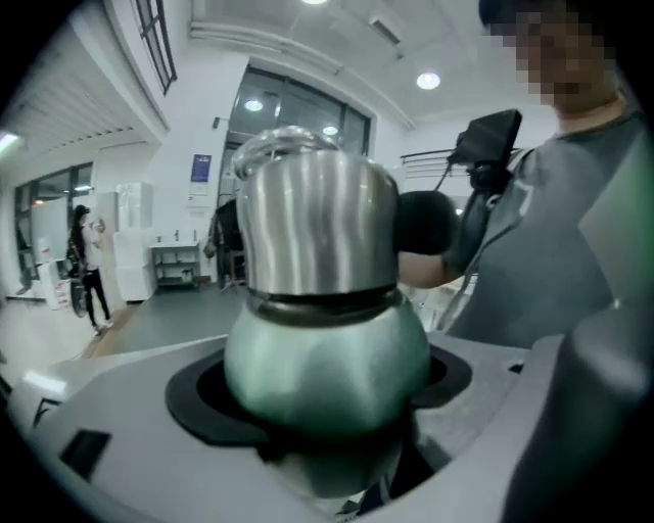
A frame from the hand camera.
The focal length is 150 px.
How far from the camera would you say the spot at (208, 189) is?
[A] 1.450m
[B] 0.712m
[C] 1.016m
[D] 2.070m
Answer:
[D] 2.070m
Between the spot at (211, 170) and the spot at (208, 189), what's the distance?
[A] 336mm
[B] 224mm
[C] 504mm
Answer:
[A] 336mm
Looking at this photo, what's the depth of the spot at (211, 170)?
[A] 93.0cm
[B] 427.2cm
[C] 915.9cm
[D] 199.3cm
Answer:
[D] 199.3cm
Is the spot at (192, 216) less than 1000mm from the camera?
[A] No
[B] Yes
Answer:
[A] No
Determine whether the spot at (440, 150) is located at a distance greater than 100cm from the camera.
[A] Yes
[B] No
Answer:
[A] Yes
